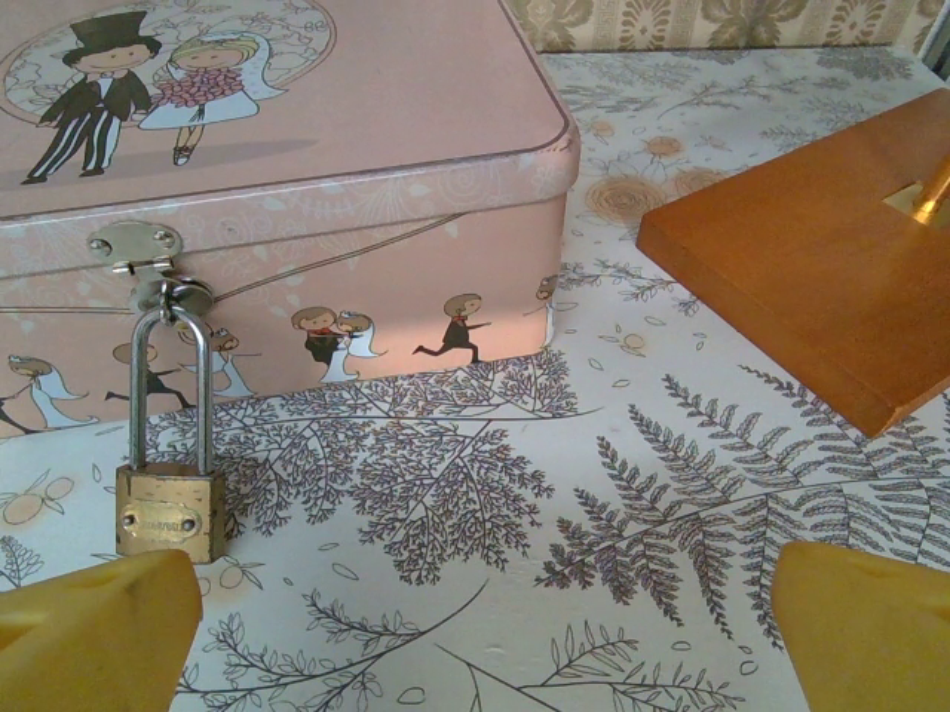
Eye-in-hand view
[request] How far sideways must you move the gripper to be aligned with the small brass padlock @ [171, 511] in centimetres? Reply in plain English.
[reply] The left/right displacement of the small brass padlock @ [171, 511] relative to the tool tip is 8.7 cm to the left.
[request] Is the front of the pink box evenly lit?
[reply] No, there is a brighter patch of light towards its right end, while the rest is more shaded.
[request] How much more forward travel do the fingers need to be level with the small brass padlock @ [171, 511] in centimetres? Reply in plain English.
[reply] The small brass padlock @ [171, 511] lies ahead of the gripper tips, along the gripper axis, by 5.9 cm.
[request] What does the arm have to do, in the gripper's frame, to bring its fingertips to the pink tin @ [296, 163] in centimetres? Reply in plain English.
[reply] The displacement from the fingertips to the pink tin @ [296, 163] in the end-effector frame is 4.9 cm to the left, 5.3 cm up and 9.2 cm forward.
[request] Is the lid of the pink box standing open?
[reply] No, the lid is closed.
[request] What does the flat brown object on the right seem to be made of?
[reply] It seems to be made of wood.
